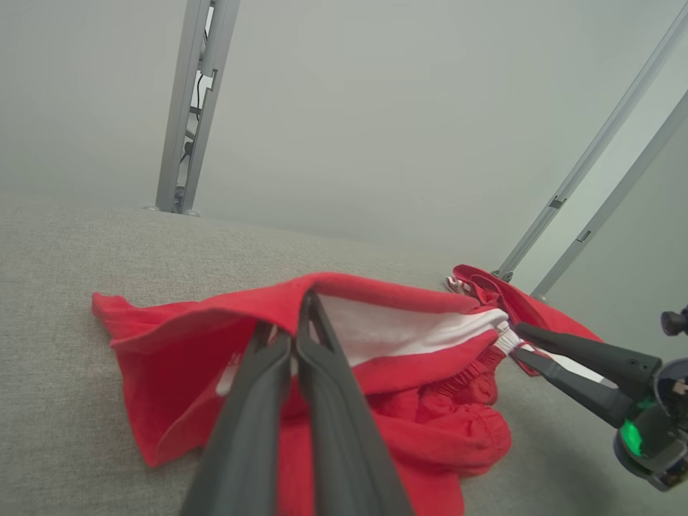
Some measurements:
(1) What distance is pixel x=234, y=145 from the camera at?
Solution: ~64.9 centimetres.
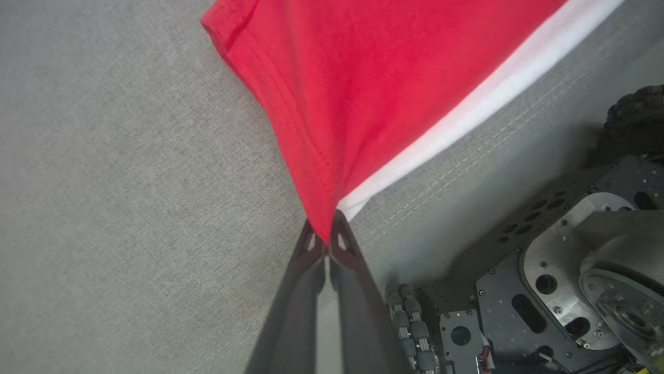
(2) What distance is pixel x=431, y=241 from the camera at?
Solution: ~15.9 centimetres.
